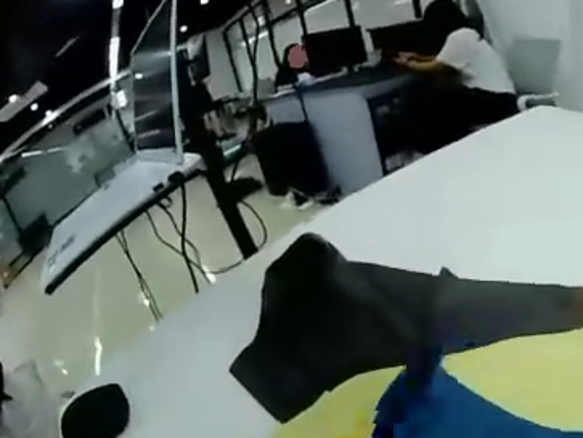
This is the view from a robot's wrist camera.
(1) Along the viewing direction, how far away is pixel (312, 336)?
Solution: That's 25.5 cm.
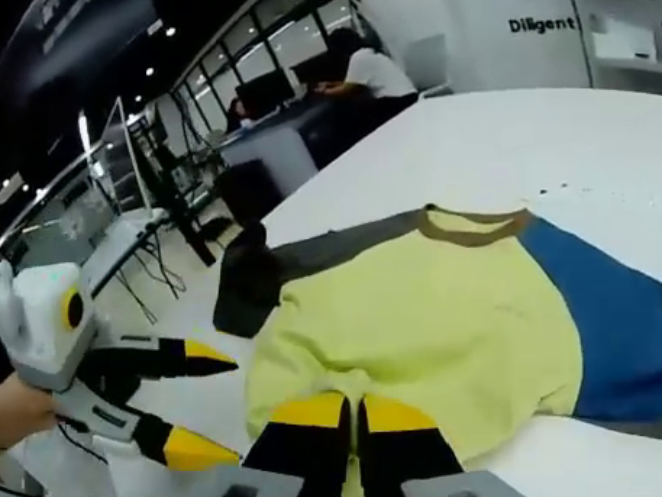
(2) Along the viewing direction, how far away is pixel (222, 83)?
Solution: That's 436.5 cm.
